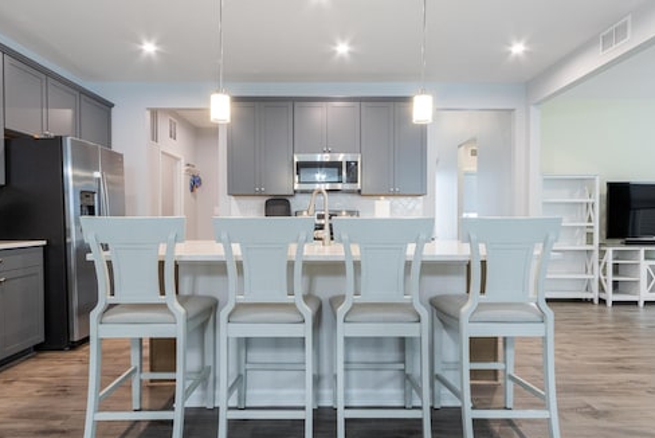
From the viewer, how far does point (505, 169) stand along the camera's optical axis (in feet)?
19.3

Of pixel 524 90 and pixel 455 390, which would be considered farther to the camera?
pixel 524 90

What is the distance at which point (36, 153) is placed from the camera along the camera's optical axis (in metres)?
3.81

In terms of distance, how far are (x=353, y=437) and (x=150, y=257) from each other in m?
1.25

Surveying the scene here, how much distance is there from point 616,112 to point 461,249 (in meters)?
4.89

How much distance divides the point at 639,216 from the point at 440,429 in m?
4.83

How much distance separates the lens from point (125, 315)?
6.94 ft

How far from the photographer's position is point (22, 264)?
3.52 m

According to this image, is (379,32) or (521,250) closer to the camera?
(521,250)

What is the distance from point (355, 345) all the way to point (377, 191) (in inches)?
116

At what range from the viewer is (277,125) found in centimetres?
538

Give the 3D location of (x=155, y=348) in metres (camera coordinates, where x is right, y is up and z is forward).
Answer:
(-1.03, -0.78, 2.86)

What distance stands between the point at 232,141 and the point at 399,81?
195 cm

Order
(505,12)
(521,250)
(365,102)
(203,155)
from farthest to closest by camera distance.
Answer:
(203,155) → (365,102) → (505,12) → (521,250)

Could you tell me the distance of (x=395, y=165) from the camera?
5337mm

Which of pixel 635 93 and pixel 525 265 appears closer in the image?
pixel 525 265

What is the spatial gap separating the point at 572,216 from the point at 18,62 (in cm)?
603

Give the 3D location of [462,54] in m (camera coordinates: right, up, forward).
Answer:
(1.25, 1.51, 4.49)

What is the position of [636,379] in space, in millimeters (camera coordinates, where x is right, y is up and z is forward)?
(2008, -1040, 3019)

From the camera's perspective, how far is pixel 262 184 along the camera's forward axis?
5379 millimetres

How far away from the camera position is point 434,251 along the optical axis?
2433mm

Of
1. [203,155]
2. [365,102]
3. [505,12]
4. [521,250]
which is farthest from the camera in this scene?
[203,155]

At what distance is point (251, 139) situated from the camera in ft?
17.7
